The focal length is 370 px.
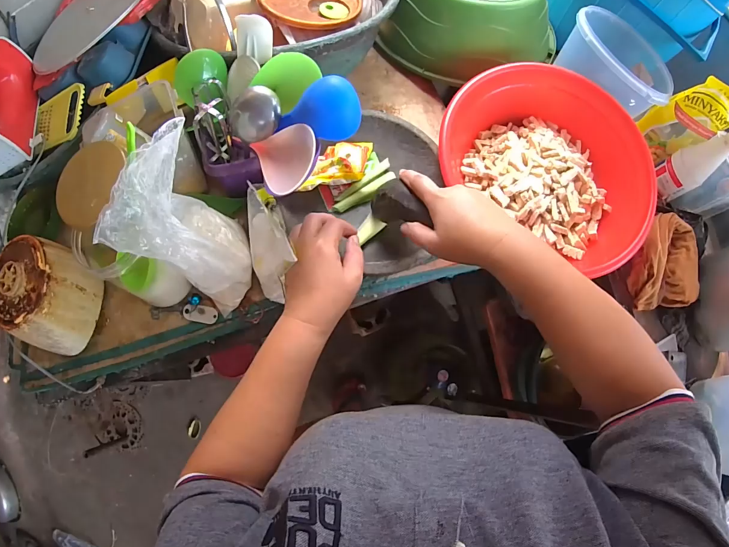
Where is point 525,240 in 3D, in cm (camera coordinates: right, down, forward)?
(13.8, -2.9, 29.8)

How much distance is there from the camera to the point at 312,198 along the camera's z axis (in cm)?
47.6

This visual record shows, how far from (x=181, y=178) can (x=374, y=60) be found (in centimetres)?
40.1

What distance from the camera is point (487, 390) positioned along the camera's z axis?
1170mm

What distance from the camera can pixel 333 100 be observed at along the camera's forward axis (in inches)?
12.69

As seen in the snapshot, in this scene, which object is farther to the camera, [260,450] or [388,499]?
[260,450]

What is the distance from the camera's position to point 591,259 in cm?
46.4

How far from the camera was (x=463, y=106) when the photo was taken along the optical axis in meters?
0.481

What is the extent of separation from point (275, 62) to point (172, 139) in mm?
141

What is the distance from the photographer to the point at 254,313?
0.461 m

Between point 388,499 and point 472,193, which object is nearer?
point 388,499

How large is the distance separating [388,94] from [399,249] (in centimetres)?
30.5

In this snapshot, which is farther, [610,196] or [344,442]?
[610,196]

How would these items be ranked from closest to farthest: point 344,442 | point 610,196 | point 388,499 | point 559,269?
point 388,499 < point 344,442 < point 559,269 < point 610,196

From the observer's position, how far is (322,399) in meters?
1.284

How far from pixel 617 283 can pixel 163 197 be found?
0.654 m

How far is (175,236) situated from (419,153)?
0.340 meters

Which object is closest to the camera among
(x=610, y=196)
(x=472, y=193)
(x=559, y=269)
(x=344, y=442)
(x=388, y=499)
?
(x=388, y=499)

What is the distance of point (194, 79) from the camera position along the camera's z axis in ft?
1.243

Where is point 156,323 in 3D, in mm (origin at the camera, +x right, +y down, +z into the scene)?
(-284, 65, 446)

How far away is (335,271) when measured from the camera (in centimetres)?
35.1

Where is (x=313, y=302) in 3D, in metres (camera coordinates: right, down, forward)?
(-0.048, 0.027, 0.343)

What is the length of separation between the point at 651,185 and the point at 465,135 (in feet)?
0.981
